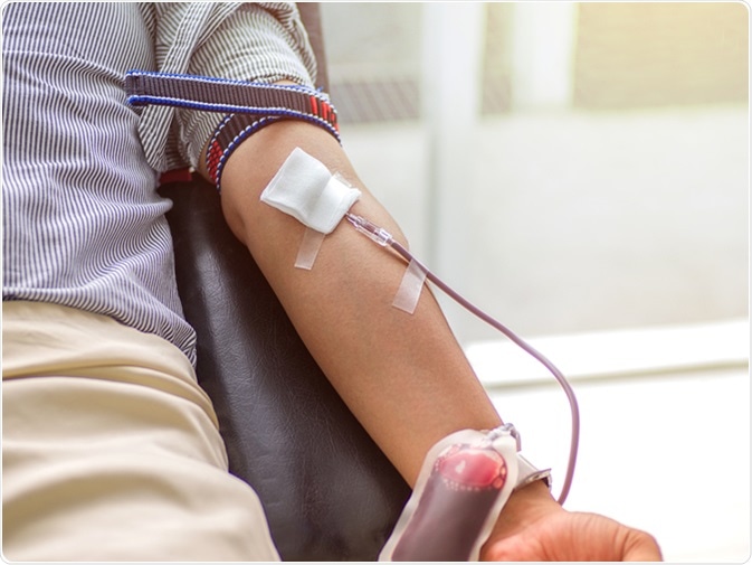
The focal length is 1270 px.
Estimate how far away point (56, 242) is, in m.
0.770
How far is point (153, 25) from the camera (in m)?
0.954
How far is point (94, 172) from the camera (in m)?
0.824
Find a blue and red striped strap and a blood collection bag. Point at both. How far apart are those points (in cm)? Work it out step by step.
Blue and red striped strap: pixel (235, 104), depth ≈ 87.7 cm
Blood collection bag: pixel (456, 498), depth ≈ 74.6 cm
Difference across the image ≈ 28.7 cm
Depth difference = 87.7 - 74.6 = 13.1 cm
Straight-line distance = sqrt(difference across the image^2 + depth difference^2) = sqrt(28.7^2 + 13.1^2) = 31.5 cm
